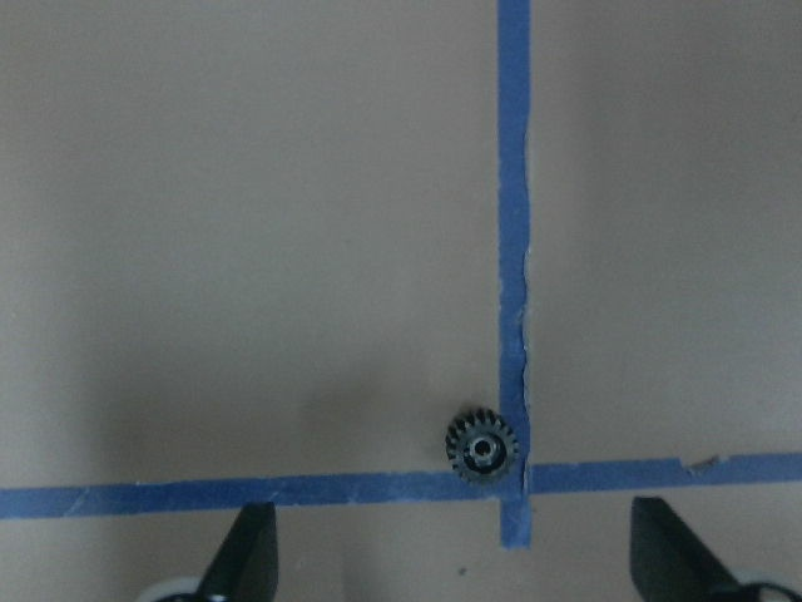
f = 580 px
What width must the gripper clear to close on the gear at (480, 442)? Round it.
0.02 meters
